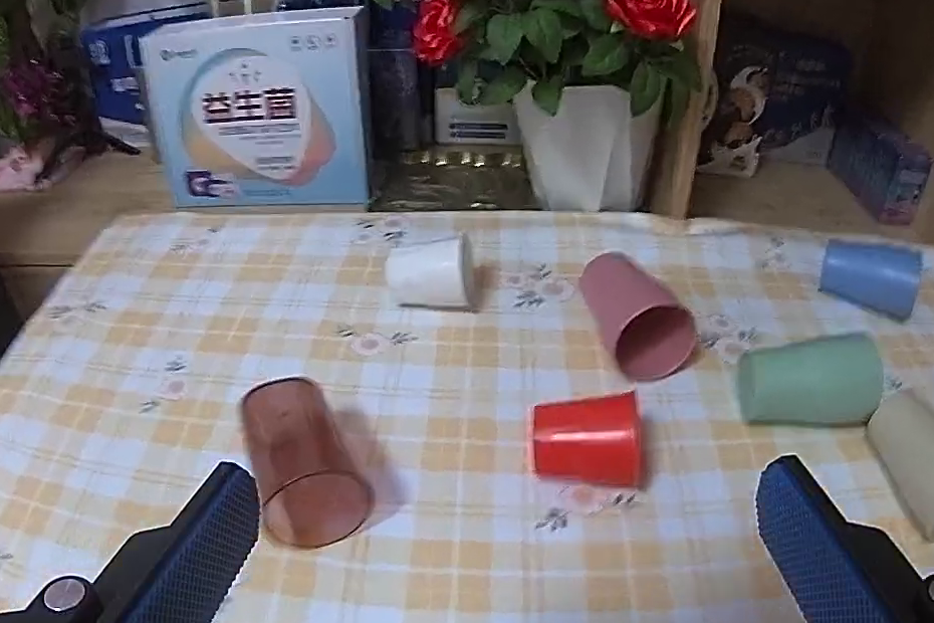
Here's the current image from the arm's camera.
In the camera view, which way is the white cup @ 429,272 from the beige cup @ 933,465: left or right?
left
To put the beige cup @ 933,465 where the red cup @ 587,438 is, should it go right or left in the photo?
left
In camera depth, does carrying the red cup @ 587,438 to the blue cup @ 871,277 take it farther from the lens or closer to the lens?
farther
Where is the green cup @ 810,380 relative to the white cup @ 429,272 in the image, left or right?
right
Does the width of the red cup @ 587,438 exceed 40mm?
yep
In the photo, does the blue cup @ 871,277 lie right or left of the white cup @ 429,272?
right
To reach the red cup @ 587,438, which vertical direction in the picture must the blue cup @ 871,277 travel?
down
